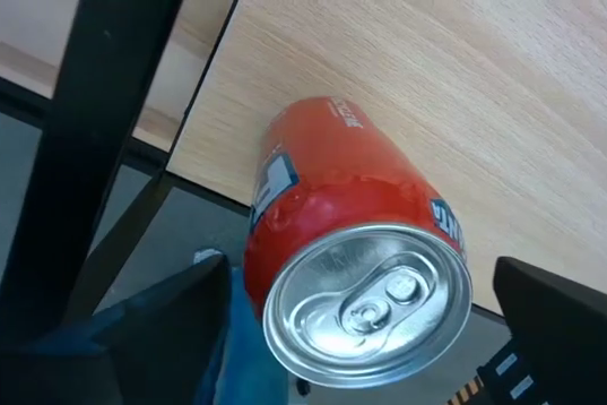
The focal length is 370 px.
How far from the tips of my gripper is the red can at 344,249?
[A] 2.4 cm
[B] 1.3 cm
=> A
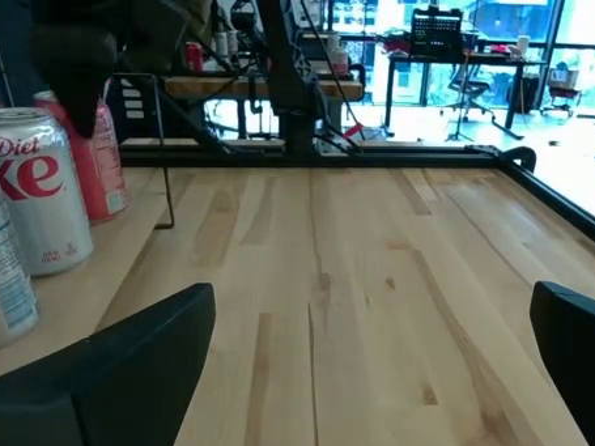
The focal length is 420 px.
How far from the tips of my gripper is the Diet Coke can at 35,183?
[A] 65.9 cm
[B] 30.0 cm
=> B
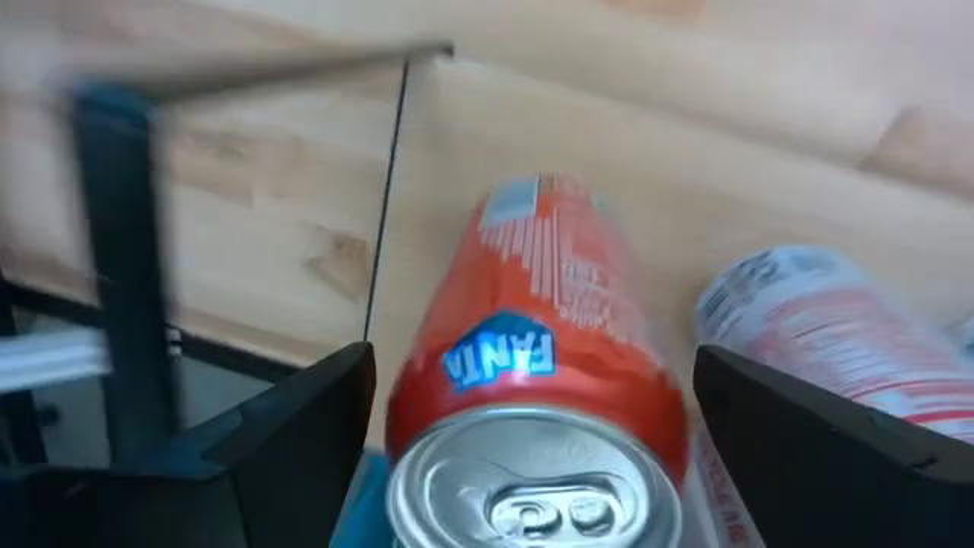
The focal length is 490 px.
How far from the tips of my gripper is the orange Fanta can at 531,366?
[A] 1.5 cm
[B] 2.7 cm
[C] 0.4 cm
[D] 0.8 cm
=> B
